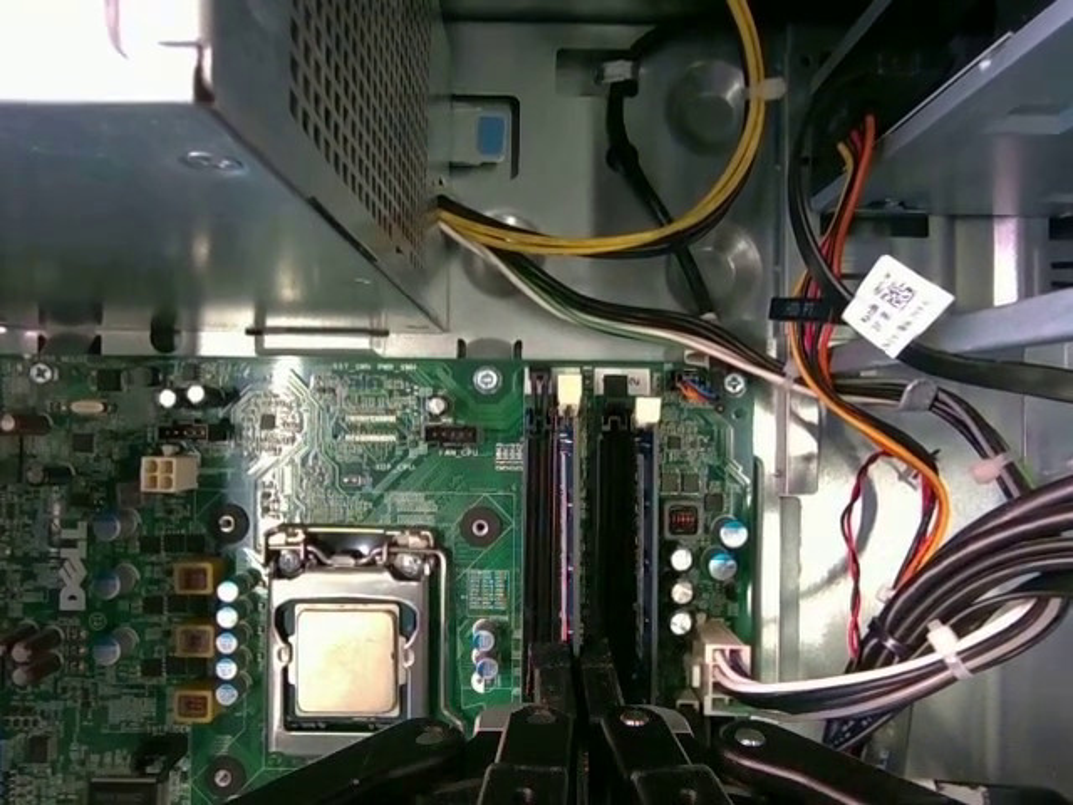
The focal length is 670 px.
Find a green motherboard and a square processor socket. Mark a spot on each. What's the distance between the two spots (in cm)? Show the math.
Green motherboard: pixel (213, 515), depth ≈ 19.5 cm
Square processor socket: pixel (344, 666), depth ≈ 18.9 cm
Difference across the image ≈ 5.8 cm
Depth difference = 19.5 - 18.9 = 0.6 cm
Straight-line distance = sqrt(difference across the image^2 + depth difference^2) = sqrt(5.8^2 + 0.6^2) = 5.8 cm
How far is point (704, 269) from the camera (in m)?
0.205
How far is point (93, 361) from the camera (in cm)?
19.7
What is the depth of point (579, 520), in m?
0.183
